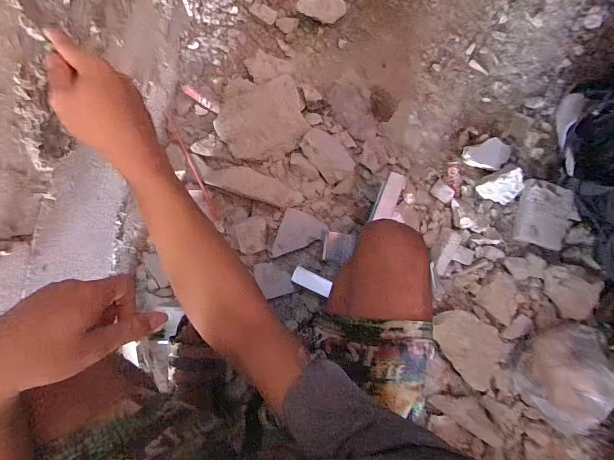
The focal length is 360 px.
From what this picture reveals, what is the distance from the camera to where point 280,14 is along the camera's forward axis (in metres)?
0.876

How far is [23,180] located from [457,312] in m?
0.755

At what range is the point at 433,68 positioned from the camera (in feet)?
2.883

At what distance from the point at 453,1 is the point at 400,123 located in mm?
351

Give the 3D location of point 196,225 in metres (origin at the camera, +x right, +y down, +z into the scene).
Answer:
(-0.107, -0.004, 0.350)

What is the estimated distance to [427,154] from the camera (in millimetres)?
841

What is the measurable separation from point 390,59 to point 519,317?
0.657 meters

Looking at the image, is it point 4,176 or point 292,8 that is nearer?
point 4,176

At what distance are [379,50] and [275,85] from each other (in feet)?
0.956

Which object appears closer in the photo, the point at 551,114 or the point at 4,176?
the point at 4,176

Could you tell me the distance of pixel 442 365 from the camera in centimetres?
76.0

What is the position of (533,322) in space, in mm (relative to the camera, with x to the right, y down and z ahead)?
(478, 197, 763)

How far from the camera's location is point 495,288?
2.628 feet

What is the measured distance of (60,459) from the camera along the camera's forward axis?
0.326 meters

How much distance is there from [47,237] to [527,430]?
94.2 centimetres

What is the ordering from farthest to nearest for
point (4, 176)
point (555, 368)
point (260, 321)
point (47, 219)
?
point (555, 368) → point (47, 219) → point (4, 176) → point (260, 321)

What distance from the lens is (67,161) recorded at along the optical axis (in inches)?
19.45

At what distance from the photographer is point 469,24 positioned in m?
0.893

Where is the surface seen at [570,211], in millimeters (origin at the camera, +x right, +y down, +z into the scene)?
(564, -39, 773)

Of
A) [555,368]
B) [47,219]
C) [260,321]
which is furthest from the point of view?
[555,368]

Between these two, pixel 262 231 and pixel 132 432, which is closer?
pixel 132 432

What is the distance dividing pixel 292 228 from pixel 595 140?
582mm

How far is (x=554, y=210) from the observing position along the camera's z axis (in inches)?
31.65
